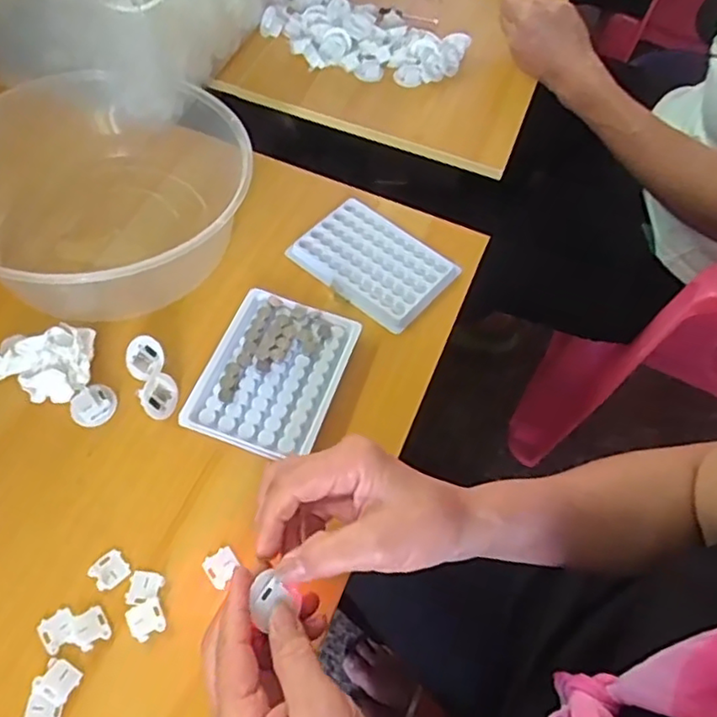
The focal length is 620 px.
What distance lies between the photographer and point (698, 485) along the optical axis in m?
0.412

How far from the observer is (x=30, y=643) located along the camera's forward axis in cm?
37.6

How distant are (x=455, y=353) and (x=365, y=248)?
0.627m

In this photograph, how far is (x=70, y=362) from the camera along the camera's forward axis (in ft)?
1.482

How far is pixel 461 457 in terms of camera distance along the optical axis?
1.060 m

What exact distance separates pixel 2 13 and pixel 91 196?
185 millimetres

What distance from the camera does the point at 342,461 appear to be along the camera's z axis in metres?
0.348

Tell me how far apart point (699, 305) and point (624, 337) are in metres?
0.251

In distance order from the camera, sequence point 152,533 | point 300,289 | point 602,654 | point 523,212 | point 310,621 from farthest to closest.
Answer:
1. point 523,212
2. point 300,289
3. point 602,654
4. point 152,533
5. point 310,621

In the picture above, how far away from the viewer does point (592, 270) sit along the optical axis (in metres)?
0.849

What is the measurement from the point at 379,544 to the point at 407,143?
0.465 m

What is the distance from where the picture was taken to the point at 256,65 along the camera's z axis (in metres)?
0.713

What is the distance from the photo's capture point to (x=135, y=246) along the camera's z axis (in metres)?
0.561

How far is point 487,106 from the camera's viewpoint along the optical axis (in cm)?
70.0

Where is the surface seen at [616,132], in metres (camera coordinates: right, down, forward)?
(0.265, -0.233, 0.644)

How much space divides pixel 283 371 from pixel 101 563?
179mm

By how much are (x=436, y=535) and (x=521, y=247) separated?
0.600 meters

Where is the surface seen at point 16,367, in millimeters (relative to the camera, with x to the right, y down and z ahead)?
(-249, 6, 447)

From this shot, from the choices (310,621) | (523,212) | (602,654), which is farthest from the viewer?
(523,212)

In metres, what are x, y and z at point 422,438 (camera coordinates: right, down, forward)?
(0.106, 0.134, 1.057)

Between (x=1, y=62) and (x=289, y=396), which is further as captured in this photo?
(x=1, y=62)

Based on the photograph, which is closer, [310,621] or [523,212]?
[310,621]

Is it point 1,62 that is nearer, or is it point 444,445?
point 1,62
